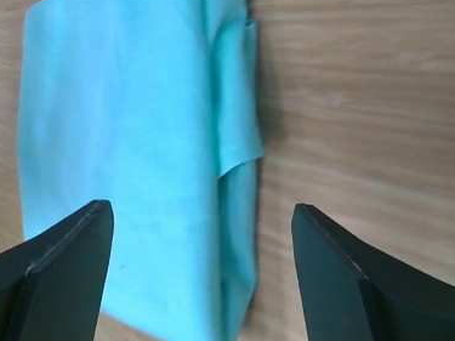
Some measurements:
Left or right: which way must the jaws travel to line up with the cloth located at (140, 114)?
Confirmed: left.

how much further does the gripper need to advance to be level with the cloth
Looks like 3.7in.

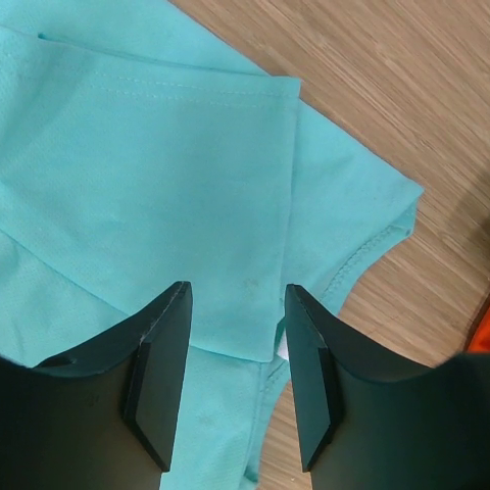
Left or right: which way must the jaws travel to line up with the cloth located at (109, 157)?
Confirmed: left.

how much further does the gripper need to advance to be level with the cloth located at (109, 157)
Looks like 2.8in.

